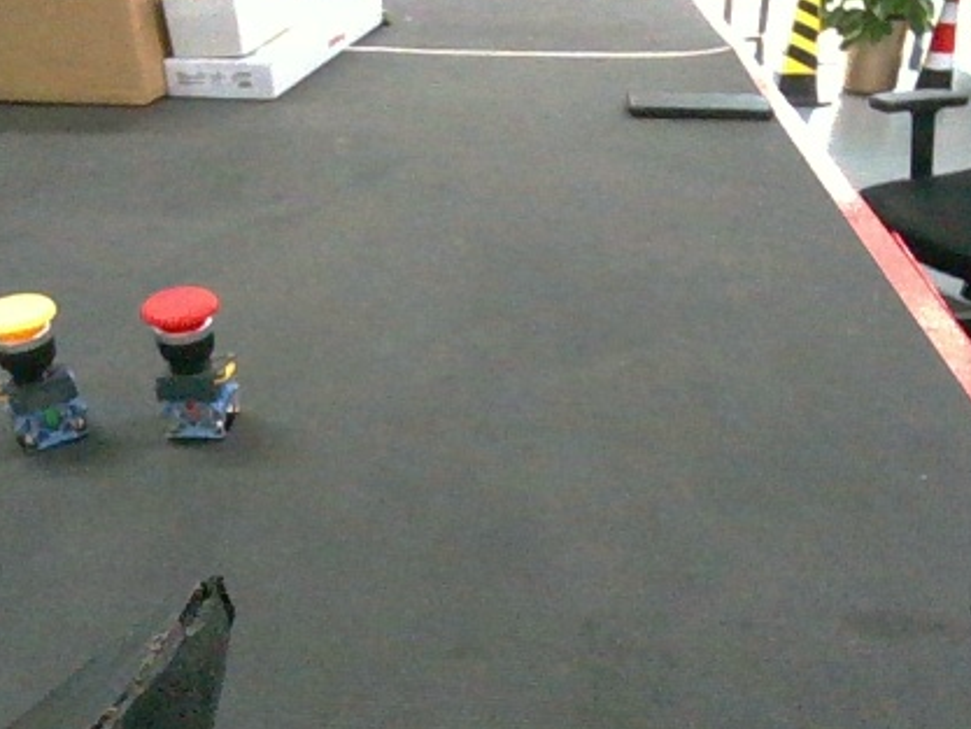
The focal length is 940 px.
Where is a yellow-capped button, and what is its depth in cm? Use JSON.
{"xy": [15, 317], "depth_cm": 46.9}
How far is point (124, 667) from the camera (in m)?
0.08
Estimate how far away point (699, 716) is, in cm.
35.7
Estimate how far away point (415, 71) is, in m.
1.29
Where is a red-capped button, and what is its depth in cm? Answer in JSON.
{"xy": [175, 310], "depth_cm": 47.6}
